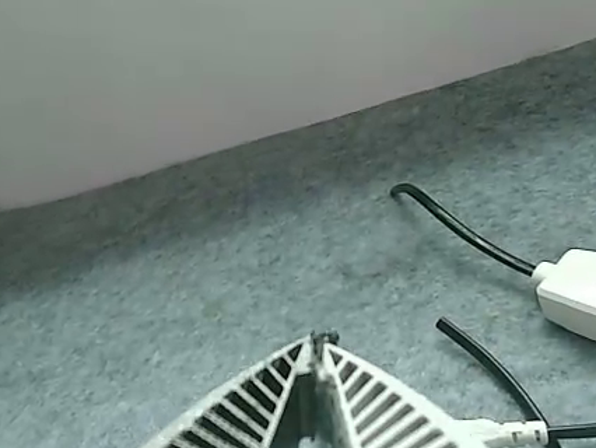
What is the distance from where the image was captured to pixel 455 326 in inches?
9.93

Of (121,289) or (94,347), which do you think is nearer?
(94,347)

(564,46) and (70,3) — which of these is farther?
(70,3)

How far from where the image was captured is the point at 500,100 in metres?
0.397

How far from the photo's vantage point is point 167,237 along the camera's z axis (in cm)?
42.8

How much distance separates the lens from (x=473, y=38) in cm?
42.3

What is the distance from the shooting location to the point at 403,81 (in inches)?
17.63

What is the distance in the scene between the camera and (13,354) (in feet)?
1.281

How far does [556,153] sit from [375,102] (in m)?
0.159

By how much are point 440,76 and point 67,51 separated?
267 mm

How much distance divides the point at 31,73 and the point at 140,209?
0.423ft

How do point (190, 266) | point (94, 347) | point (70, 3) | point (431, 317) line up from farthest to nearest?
1. point (70, 3)
2. point (190, 266)
3. point (94, 347)
4. point (431, 317)

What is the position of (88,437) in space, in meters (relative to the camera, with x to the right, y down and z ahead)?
(-0.100, 0.102, 0.305)

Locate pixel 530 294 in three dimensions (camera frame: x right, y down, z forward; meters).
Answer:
(0.099, 0.030, 0.261)

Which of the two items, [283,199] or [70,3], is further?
[70,3]

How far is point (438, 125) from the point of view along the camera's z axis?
1.318ft

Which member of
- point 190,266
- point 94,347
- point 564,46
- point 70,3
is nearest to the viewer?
point 94,347

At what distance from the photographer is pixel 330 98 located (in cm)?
46.3

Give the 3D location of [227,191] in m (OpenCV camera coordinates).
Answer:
(-0.049, -0.023, 0.447)

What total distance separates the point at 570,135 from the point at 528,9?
11.3 centimetres

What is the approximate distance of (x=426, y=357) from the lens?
25.7cm

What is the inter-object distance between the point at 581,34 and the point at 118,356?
1.145ft

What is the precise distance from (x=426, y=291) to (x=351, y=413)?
0.188 m
